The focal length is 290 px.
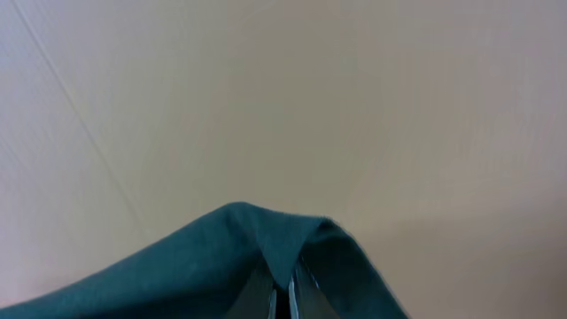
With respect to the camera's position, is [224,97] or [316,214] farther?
[316,214]

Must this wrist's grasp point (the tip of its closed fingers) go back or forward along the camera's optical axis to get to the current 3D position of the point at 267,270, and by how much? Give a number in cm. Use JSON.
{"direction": "back", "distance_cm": 1.9}

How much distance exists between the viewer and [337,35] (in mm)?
246

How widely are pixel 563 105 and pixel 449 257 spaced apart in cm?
18.9

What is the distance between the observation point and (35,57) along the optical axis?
0.814ft

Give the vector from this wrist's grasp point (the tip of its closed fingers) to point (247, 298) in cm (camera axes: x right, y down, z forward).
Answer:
(-0.7, -0.5, -3.4)

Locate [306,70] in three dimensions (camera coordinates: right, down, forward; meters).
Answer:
(0.022, -0.077, 0.252)

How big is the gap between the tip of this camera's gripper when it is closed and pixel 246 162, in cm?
18.8

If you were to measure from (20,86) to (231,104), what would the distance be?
18.9cm

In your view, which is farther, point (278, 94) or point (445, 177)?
point (445, 177)

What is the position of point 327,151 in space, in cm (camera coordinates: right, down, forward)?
(4.4, -0.7, 27.4)

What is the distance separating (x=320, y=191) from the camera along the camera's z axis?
11.56 inches

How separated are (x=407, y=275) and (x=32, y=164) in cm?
42.1

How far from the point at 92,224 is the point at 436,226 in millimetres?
369

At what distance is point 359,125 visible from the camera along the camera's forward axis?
0.266 m

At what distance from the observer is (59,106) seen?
260mm

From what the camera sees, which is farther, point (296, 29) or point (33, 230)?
point (33, 230)

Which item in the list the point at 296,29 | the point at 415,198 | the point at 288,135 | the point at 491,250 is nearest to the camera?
the point at 296,29

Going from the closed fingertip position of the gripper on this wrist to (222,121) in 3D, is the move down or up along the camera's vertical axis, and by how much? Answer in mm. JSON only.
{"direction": "up", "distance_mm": 69}

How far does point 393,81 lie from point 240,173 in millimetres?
165

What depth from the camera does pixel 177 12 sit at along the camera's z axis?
0.788ft

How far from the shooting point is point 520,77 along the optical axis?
0.253 metres

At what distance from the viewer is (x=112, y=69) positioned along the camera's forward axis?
0.822 ft

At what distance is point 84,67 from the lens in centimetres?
25.0

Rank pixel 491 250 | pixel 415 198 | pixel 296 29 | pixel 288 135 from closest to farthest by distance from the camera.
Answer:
1. pixel 296 29
2. pixel 288 135
3. pixel 415 198
4. pixel 491 250

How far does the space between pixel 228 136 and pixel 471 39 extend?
0.231 m

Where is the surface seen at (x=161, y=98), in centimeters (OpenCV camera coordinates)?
(-10.7, -5.4, 25.8)
